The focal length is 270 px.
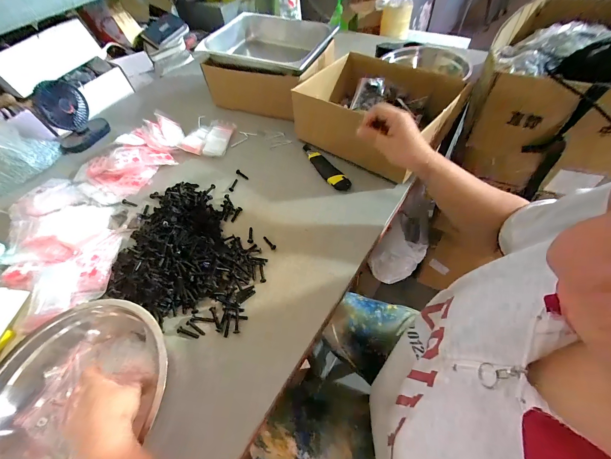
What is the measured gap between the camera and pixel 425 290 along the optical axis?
3.754ft

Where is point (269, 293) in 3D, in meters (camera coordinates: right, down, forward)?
(-0.065, 0.114, 0.477)

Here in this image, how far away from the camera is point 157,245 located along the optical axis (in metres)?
0.506

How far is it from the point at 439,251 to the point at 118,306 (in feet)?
3.562

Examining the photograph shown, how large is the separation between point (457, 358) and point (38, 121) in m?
1.196

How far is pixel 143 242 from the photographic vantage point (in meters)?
0.522

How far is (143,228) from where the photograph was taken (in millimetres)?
567

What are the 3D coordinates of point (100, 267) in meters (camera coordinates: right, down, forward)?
(-0.395, 0.074, 0.513)

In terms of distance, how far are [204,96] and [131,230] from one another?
789 mm

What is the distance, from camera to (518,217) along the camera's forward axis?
37.5 centimetres

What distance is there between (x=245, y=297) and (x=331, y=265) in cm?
16.5

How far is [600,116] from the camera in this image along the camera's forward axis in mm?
471

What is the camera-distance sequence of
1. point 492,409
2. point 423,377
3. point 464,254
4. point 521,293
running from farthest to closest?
1. point 464,254
2. point 423,377
3. point 521,293
4. point 492,409

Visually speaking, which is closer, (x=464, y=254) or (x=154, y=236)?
(x=154, y=236)

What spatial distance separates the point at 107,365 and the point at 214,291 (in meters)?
0.187

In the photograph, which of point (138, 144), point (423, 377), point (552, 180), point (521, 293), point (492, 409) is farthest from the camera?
point (138, 144)

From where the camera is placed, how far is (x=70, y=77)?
2.874ft

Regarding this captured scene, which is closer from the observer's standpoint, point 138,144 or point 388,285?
point 138,144

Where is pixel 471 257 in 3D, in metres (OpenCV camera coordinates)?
(0.661, 0.110, 1.060)

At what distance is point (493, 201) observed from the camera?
0.441m

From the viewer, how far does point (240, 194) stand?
0.616m

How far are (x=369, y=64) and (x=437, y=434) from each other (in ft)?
2.307

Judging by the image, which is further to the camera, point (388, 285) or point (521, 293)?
point (388, 285)
